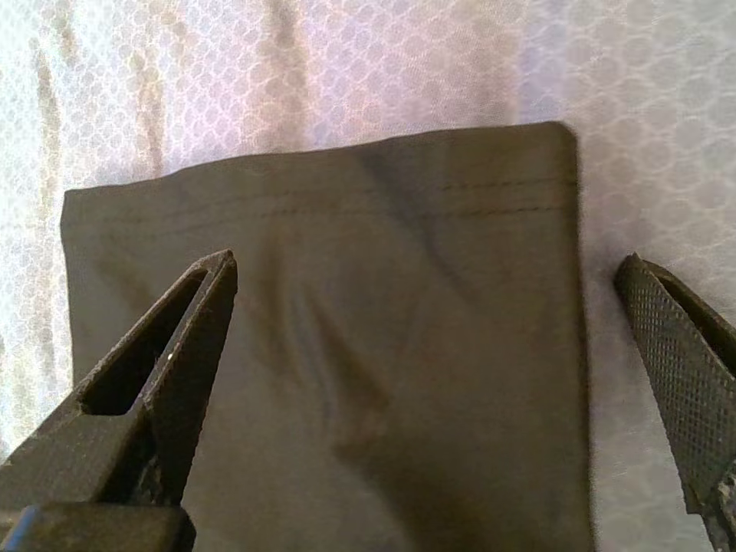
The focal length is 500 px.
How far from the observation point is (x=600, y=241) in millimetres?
108

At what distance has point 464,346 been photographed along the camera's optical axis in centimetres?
12.1

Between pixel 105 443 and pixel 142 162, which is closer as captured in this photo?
pixel 105 443

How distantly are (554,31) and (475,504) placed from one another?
115 millimetres

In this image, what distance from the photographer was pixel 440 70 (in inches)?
5.04

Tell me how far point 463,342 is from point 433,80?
0.225 ft

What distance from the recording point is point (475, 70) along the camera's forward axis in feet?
0.404

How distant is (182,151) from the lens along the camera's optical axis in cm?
17.7

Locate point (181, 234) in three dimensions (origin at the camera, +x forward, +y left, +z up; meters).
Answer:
(0.165, 0.062, 0.013)

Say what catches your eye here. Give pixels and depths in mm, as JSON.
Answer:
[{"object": "sleeve", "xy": [366, 252], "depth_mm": 133}]

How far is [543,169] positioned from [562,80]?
0.021 m

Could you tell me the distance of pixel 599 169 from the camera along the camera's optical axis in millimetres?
109

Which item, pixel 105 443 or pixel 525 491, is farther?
pixel 525 491

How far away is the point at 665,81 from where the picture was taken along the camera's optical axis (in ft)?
0.335

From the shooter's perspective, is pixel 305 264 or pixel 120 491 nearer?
pixel 120 491

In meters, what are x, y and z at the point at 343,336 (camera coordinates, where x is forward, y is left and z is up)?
(0.135, 0.007, -0.017)

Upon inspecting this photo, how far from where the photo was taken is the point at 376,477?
0.127 metres

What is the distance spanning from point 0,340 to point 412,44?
0.743ft
